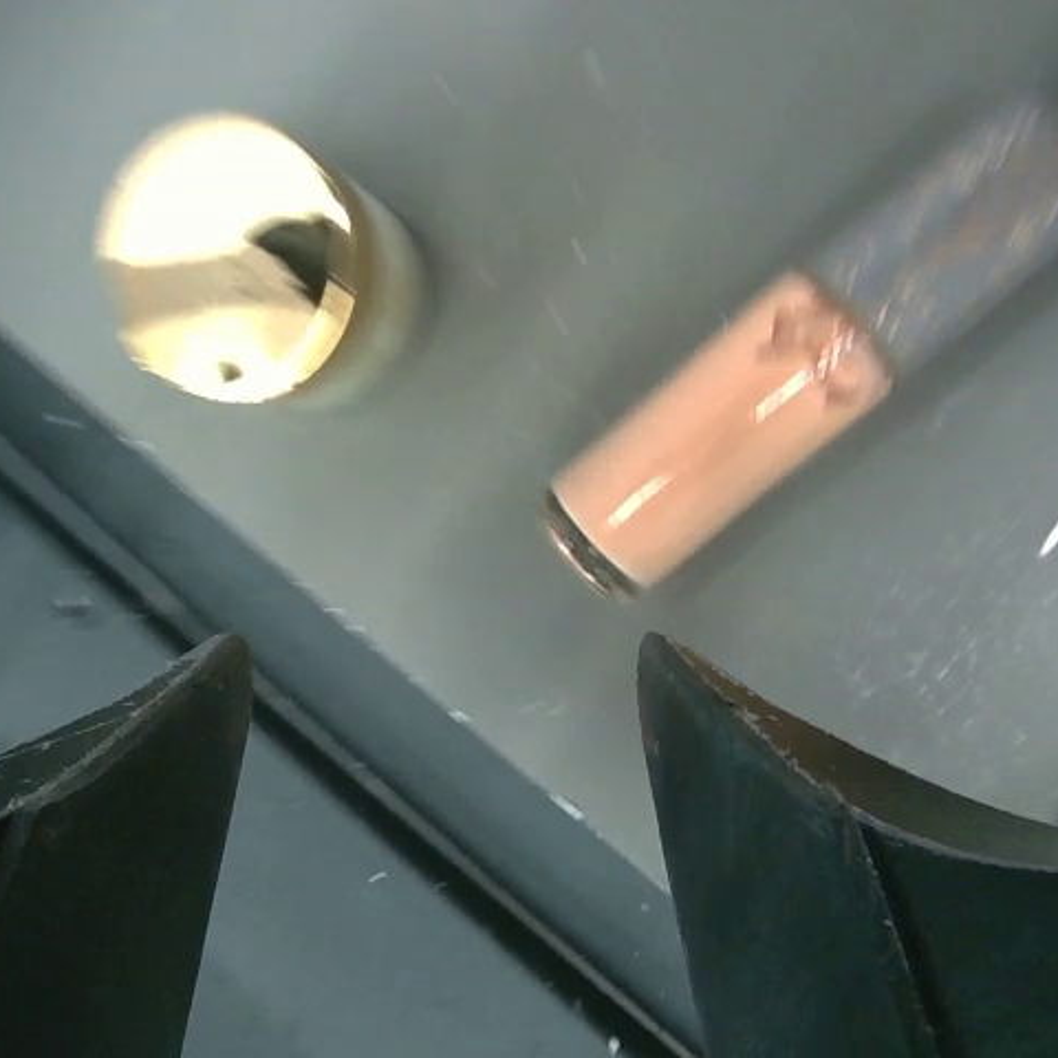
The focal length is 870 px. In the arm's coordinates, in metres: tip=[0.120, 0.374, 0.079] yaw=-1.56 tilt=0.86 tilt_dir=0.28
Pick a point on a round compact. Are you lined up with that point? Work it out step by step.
Round compact: at (267, 281)
Where the gripper would land if lowered vertically: (524, 606)
Gap right in the image ≈ -0.042 m
Gap up in the image ≈ 0.069 m
Image right, in the arm's axes = (cos(yaw), sin(yaw)) = (cos(-1.56), sin(-1.56)) = (0.011, -1.000)
Image up, in the arm's axes = (-sin(yaw), cos(yaw)) = (1.000, 0.011)
Move = gap right · image right + gap up · image up = -0.042 · (0.011, -1.000) + 0.069 · (1.000, 0.011) = (0.069, 0.043) m
Target = tip + move = (0.120, 0.374) + (0.069, 0.043) = (0.189, 0.417) m
Length of the move = √(0.069² + 0.043²) = 0.081 m
Lined up (within 0.02 m)? 0.081 ≥ 0.02, so no
